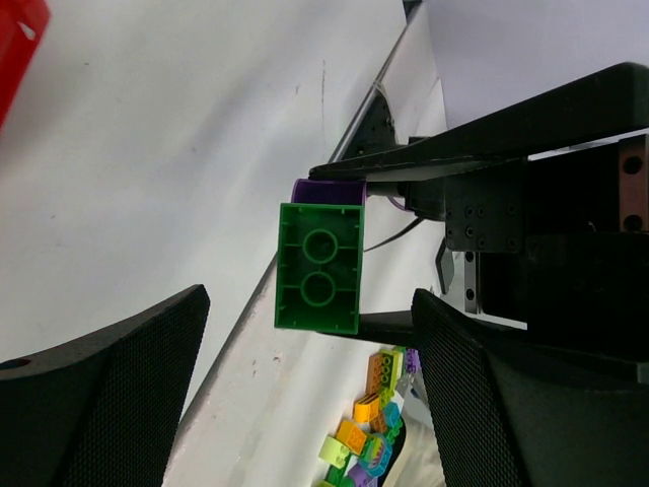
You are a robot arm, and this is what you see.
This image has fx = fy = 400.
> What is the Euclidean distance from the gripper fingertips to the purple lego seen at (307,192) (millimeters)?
41
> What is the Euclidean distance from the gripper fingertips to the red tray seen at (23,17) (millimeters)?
161
